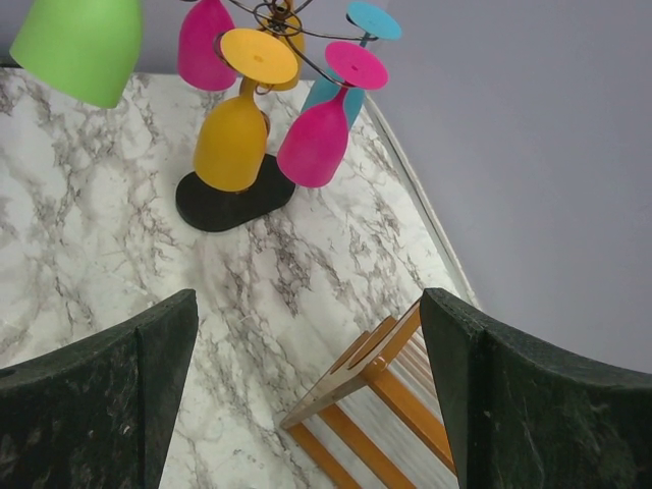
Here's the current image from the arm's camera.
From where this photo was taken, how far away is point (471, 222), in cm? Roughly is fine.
~77 cm
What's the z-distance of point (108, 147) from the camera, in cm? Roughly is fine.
~67 cm
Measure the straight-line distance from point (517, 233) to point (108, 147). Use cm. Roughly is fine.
~71 cm
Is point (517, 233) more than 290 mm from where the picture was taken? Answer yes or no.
yes
